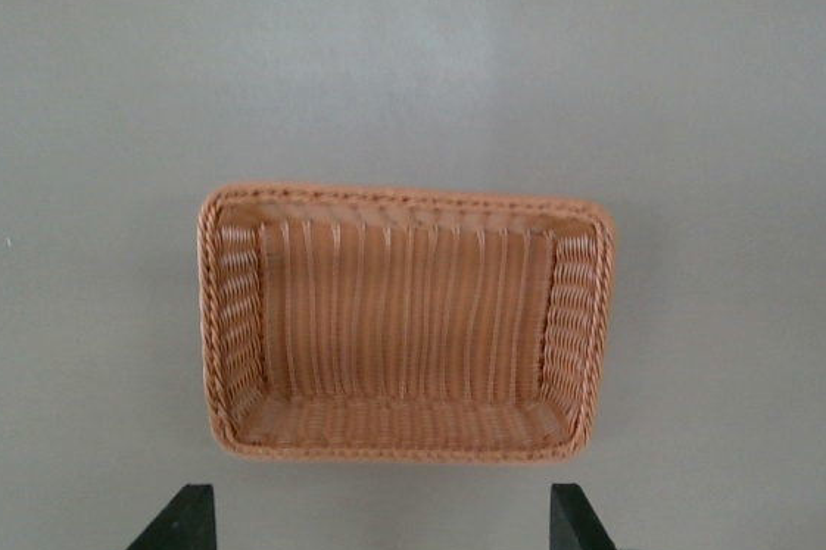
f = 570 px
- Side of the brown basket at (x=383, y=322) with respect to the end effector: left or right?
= left
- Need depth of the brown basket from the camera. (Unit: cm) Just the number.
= 54.3
